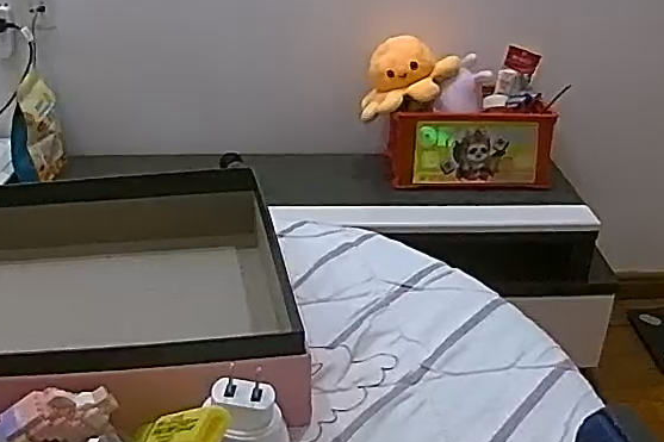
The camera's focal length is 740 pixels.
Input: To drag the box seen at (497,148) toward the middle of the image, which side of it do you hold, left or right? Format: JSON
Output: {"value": "left"}
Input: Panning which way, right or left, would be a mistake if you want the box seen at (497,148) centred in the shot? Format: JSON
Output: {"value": "left"}
